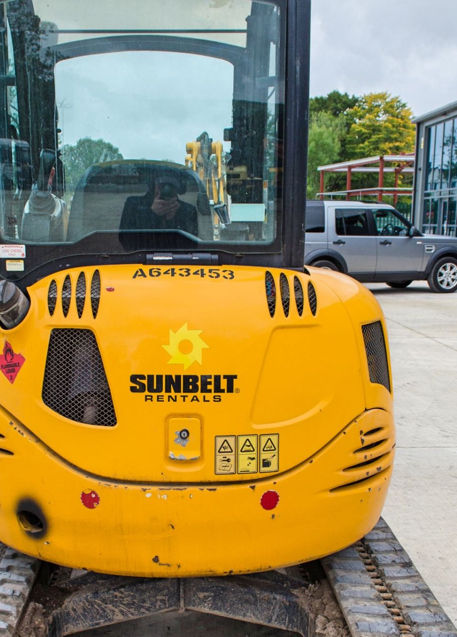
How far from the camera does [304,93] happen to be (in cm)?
300

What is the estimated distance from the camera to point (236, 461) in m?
2.52

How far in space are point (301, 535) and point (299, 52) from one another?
5.66 feet

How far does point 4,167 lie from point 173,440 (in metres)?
1.29

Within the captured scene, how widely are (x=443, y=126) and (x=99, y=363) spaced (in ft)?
99.2

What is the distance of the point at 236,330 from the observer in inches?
99.8

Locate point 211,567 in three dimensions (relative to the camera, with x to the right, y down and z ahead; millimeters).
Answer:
(-56, 811, 2575)

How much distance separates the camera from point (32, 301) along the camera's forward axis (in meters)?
2.65

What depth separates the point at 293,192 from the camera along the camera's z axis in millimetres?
3050

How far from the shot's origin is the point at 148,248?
9.81ft

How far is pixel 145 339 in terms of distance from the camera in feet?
8.18

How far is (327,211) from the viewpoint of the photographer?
15853 millimetres

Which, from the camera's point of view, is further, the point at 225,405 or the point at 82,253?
the point at 82,253

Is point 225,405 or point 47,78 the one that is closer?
point 225,405

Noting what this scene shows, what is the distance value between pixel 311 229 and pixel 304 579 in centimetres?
1300

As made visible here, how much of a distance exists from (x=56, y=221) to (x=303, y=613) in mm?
1733

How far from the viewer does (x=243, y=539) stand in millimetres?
2566

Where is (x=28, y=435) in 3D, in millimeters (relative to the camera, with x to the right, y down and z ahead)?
(-660, 386, 2579)

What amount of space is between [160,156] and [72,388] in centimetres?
100

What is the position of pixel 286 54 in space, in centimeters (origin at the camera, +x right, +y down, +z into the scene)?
(21, -97, 299)

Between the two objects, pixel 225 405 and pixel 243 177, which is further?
pixel 243 177
